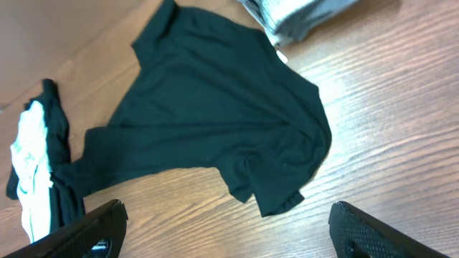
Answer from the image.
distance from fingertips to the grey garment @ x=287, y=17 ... 0.320 meters.
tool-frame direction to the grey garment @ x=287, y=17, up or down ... Up.
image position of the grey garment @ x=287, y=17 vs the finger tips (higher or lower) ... Higher.
